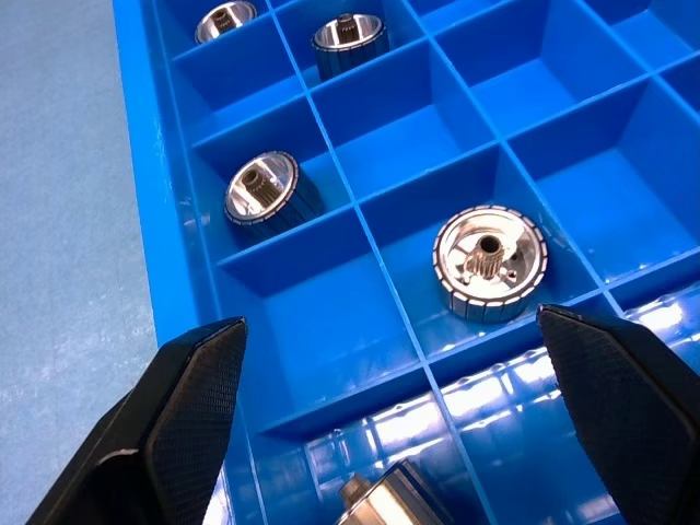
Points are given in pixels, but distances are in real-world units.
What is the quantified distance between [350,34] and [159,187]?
0.116 m

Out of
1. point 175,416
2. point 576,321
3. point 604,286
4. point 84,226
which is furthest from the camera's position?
point 84,226

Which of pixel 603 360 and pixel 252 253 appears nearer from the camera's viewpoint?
pixel 603 360

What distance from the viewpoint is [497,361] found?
0.461ft

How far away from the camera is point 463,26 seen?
16.9cm

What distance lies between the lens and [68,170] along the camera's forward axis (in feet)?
0.810

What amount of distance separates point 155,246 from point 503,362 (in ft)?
0.383

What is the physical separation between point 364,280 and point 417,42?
96 mm

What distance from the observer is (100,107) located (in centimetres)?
26.4

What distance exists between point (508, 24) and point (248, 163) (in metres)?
0.120

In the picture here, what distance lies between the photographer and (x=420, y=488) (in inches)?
4.37

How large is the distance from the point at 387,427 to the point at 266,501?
0.047m

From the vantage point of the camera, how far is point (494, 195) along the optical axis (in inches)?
6.38

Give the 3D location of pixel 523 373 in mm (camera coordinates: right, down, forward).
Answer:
(56, 35, 139)

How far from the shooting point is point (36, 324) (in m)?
0.209

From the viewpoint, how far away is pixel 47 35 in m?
0.303

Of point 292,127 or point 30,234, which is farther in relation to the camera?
point 30,234

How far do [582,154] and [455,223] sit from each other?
0.204 ft

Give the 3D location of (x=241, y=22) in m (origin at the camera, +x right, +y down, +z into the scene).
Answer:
(-0.054, -0.120, 0.212)

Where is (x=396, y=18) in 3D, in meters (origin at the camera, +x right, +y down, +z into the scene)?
(0.020, -0.109, 0.189)

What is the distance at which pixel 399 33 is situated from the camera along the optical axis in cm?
19.3

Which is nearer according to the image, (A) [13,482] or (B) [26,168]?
(A) [13,482]

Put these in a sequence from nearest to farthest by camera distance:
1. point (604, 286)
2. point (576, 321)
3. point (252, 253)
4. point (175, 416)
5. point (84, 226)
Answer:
point (175, 416), point (576, 321), point (604, 286), point (252, 253), point (84, 226)
